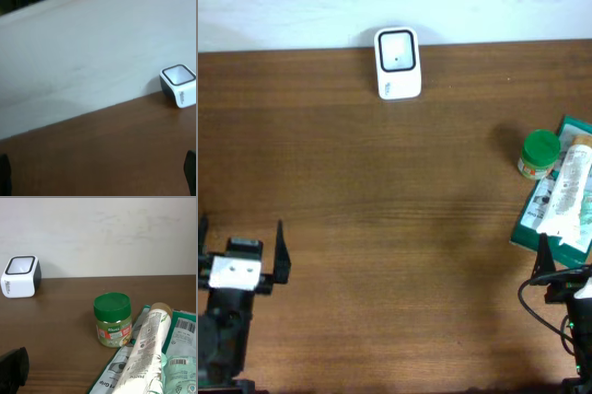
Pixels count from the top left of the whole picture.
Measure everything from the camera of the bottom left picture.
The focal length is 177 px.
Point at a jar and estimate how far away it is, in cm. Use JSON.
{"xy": [112, 326], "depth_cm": 29.7}
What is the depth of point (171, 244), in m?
0.575
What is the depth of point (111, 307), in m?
0.293
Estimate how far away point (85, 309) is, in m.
0.433
